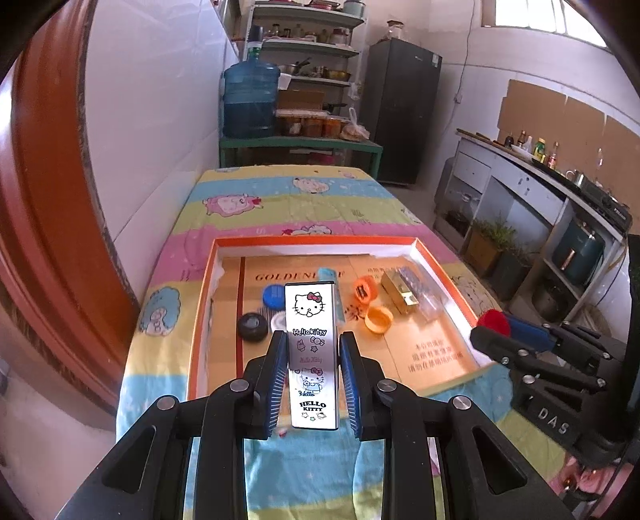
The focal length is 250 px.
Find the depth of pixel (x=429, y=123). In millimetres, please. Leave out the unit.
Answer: 1857
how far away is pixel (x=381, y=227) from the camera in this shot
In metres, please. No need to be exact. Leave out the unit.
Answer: 0.45
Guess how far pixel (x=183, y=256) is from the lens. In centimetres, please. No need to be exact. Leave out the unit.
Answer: 32
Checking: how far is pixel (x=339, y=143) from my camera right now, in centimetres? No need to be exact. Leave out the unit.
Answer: 109
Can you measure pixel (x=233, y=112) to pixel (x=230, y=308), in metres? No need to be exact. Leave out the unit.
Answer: 1.08
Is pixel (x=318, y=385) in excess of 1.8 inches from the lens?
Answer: yes
